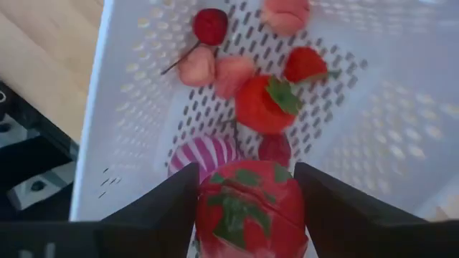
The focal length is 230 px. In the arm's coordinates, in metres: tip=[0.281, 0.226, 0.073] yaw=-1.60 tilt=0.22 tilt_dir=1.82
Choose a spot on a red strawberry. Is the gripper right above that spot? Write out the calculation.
Red strawberry: at (267, 102)
Going straight down, the gripper lands at: (250, 170)
Gap right in the image ≈ 0.003 m
Gap up in the image ≈ 0.018 m
Image right, in the arm's axes = (cos(yaw), sin(yaw)) = (cos(-1.60), sin(-1.60)) = (-0.029, -1.000)
Image up, in the arm's axes = (-sin(yaw), cos(yaw)) = (1.000, -0.029)
Move = gap right × image right + gap up × image up = 0.003 × (-0.029, -1.000) + 0.018 × (1.000, -0.029) = (0.018, -0.004) m
Target = tip + move = (0.281, 0.226) + (0.018, -0.004) = (0.299, 0.222) m
Length of the move = √(0.018² + (-0.004)²) = 0.018 m
Lined up (within 0.02 m)? 0.018 < 0.02, so yes
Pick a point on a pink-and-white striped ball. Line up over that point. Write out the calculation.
Pink-and-white striped ball: at (205, 155)
Going straight down, the gripper lands at: (250, 170)
Gap right in the image ≈ -0.036 m
Gap up in the image ≈ -0.021 m, after correcting for the viewing angle (in raw pixels, the point is above the landing spot)
Image right, in the arm's axes = (cos(yaw), sin(yaw)) = (cos(-1.60), sin(-1.60)) = (-0.029, -1.000)
Image up, in the arm's axes = (-sin(yaw), cos(yaw)) = (1.000, -0.029)
Move = gap right × image right + gap up × image up = -0.036 × (-0.029, -1.000) + (-0.021) × (1.000, -0.029) = (-0.020, 0.037) m
Target = tip + move = (0.281, 0.226) + (-0.020, 0.037) = (0.261, 0.263) m
Length of the move = √((-0.020)² + 0.037²) = 0.042 m
Lined up before the move (within 0.02 m)? 0.042 ≥ 0.02, so no
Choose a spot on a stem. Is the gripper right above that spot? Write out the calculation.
Stem: at (190, 51)
Going straight down, the gripper lands at: (250, 170)
Gap right in the image ≈ -0.052 m
Gap up in the image ≈ 0.046 m
Image right, in the arm's axes = (cos(yaw), sin(yaw)) = (cos(-1.60), sin(-1.60)) = (-0.029, -1.000)
Image up, in the arm's axes = (-sin(yaw), cos(yaw)) = (1.000, -0.029)
Move = gap right × image right + gap up × image up = -0.052 × (-0.029, -1.000) + 0.046 × (1.000, -0.029) = (0.048, 0.051) m
Target = tip + move = (0.281, 0.226) + (0.048, 0.051) = (0.329, 0.277) m
Length of the move = √(0.048² + 0.051²) = 0.070 m
Lined up (within 0.02 m)? 0.070 ≥ 0.02, so no
